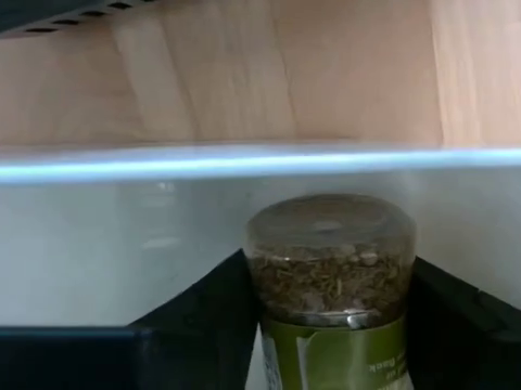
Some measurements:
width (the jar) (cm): 4
